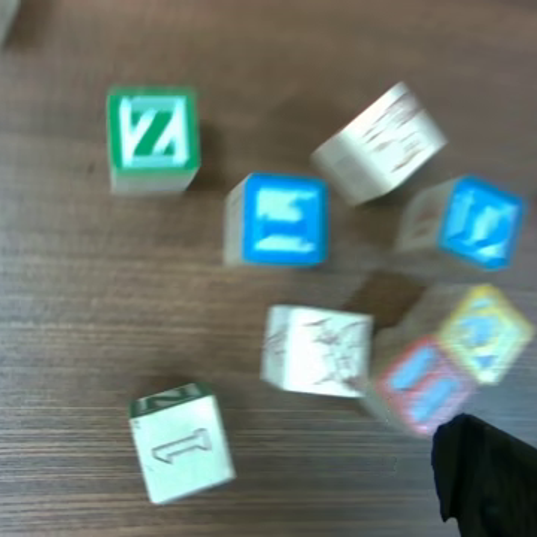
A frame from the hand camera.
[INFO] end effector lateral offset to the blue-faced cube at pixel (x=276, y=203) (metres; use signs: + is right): +0.023
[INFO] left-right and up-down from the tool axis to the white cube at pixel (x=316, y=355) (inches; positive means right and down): +1.5, +1.3
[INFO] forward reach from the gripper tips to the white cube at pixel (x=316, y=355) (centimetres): 7.4
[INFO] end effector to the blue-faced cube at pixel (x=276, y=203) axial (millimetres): 97
